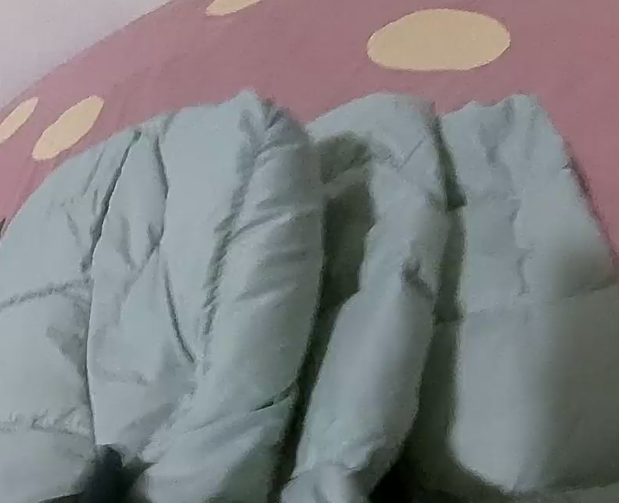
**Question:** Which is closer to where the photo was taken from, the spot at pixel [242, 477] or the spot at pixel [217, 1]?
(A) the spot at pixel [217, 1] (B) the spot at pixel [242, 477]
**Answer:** (B)

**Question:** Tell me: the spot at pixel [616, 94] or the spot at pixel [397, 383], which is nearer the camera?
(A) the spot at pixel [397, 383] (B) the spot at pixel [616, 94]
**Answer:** (A)

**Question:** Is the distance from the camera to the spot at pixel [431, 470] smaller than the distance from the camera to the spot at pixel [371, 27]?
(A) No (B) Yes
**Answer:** (B)

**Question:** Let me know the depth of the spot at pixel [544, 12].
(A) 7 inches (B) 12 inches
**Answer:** (B)

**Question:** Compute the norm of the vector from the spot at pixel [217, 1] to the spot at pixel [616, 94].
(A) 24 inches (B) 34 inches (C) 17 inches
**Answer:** (C)

